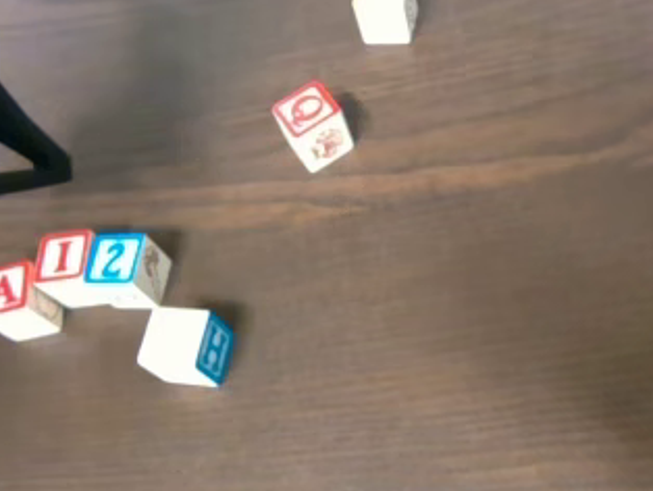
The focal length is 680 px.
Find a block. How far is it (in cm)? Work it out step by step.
Position in the image: (184, 354)
Edge pixels: (145, 339), (231, 353)
Size in the image = sqrt((231 - 145)^2 + (353 - 339)^2) = 87 px
True size ≈ 4.1 cm
Distance = focal length * true size / size in the image = 680 * 4.1 / 87 = 32.0 cm
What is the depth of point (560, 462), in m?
0.294
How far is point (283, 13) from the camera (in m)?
0.437
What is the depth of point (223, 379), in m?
0.341
